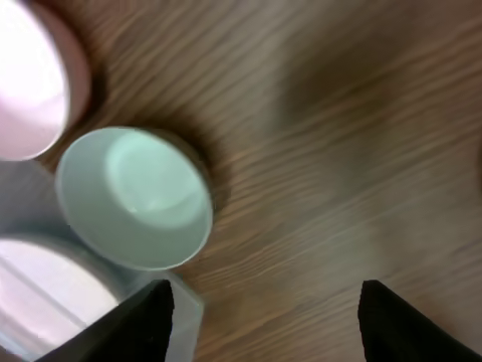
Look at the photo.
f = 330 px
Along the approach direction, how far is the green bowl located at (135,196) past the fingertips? 0.187 meters
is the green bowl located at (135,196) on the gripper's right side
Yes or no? No
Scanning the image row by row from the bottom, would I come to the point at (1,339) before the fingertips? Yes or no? Yes
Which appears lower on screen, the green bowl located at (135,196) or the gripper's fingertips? The gripper's fingertips
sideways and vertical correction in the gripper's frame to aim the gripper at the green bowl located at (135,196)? 0.114 meters to the left; 0.064 meters down
